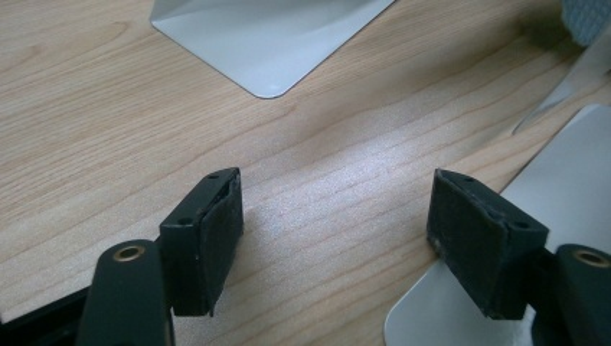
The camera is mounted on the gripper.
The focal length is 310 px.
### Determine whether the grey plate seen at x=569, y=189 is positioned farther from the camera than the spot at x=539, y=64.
No

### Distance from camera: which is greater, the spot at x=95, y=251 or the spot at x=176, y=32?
The spot at x=176, y=32

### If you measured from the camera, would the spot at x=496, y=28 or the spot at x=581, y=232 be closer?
The spot at x=581, y=232

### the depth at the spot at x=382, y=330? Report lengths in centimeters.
About 9.1 cm

